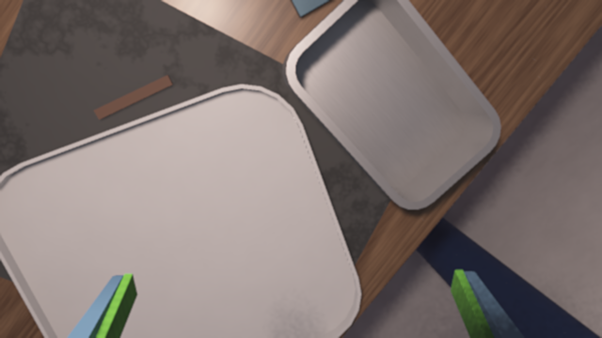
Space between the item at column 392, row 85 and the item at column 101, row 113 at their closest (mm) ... 103
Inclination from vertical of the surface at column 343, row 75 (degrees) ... 90
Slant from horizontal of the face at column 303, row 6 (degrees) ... 0
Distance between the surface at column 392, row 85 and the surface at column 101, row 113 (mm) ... 278
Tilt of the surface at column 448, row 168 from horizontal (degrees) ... 90
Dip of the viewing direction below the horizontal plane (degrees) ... 77
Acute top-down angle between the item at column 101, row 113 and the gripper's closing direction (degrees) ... 25
